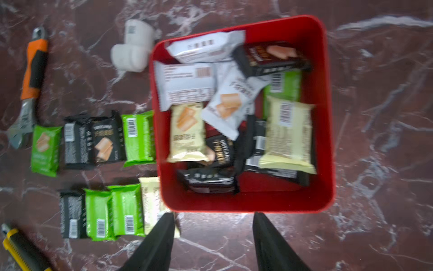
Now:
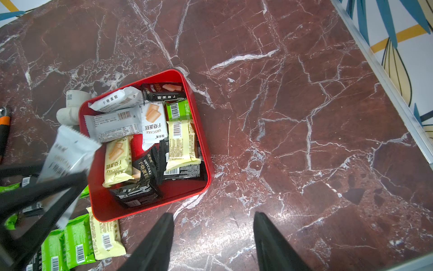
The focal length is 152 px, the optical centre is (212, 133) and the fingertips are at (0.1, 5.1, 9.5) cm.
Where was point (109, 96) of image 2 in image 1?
[200, 40]
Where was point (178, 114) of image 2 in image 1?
[280, 87]
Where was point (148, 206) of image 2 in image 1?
[218, 197]
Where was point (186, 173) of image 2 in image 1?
[278, 169]
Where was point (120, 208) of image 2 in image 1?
[180, 189]
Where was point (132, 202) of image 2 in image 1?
[200, 188]
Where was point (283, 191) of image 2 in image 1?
[399, 225]
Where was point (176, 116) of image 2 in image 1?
[276, 89]
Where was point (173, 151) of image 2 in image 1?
[277, 144]
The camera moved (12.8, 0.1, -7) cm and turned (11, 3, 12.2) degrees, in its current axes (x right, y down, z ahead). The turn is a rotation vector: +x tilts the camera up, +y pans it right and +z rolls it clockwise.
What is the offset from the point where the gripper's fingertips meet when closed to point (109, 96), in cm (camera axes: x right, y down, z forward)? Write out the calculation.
In image 1: (200, 40)
Lens distortion: small
Corrected for the turn = (200, 40) rotated by (-11, -3, -12.2) degrees = (178, 80)
Parallax in x = 178 - 109 = 69 px
Pixels from centre = 178 - 212 = -34 px
Depth = (focal length × move right - pixels from centre × move ahead) / parallax = (152 × 12.8 - (-34) × (-7)) / 69 = (1945.6 - 238) / 69 = 1707.6 / 69 = 24.7 cm
Right of the camera ≈ -16.6 cm
Down from the camera ≈ -5.5 cm
From the fingertips = (right, down, depth) - fingertips = (-16.6, -5.5, 24.7) - (0.1, 5.1, 9.5) = (-16.7, -10.6, 15.2) cm
Between the fingers? no
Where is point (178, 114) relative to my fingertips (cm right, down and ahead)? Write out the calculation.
In image 1: (280, 87)
Lens distortion: small
Corrected for the turn = (280, 87) rotated by (-11, -3, -12.2) degrees = (260, 106)
Parallax in x = 260 - 178 = 82 px
Pixels from centre = 260 - 212 = 48 px
Depth = (focal length × move right - pixels from centre × move ahead) / parallax = (152 × 12.8 - 48 × (-7)) / 82 = (1945.6 - (-336)) / 82 = 2281.6 / 82 = 27.8 cm
Right of the camera ≈ -6.3 cm
Down from the camera ≈ -3.2 cm
From the fingertips = (right, down, depth) - fingertips = (-6.3, -3.2, 27.8) - (0.1, 5.1, 9.5) = (-6.4, -8.3, 18.3) cm
Between the fingers? no
